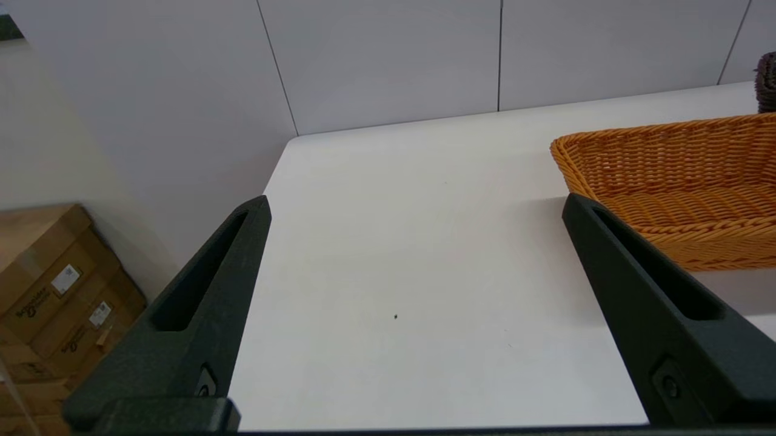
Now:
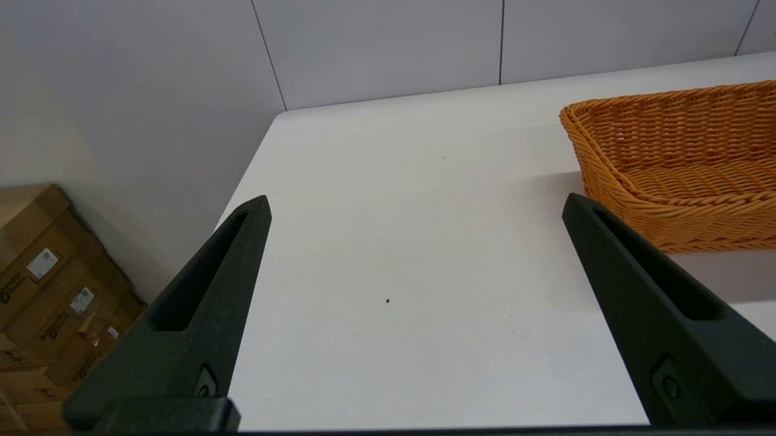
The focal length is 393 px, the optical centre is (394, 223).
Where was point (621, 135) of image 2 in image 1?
[607, 165]
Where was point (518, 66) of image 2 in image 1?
[515, 94]
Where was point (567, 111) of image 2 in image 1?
[557, 144]
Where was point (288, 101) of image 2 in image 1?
[300, 126]
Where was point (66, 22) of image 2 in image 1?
[99, 58]
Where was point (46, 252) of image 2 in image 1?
[69, 268]
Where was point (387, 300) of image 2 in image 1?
[395, 315]
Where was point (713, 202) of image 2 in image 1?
[681, 230]
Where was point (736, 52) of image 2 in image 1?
[718, 81]
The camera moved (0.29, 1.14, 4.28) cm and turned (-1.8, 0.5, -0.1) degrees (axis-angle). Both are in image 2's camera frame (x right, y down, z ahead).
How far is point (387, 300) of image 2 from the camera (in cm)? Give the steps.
In image 1: (395, 315)
Lens distortion: small
Without the rotation = (395, 315) rotated by (1.8, -0.5, 0.1) degrees = (391, 302)
Shift in x = 391 - 387 = 4 px, too small to triangulate
Depth ≈ 36.8 cm
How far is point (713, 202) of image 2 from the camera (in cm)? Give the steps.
In image 1: (681, 230)
Lens distortion: small
Without the rotation = (681, 230) rotated by (1.8, -0.5, 0.1) degrees = (676, 218)
Shift in x = 676 - 713 = -37 px
Pixels from centre = 676 - 394 = 282 px
Depth = (focal length · move right - pixels from centre · move ahead) / shift = (393 · 0.29 - 282 · 4.28) / (-37) = (113.97 - 1206.96) / (-37) = -1092.99 / (-37) = 29.5 cm
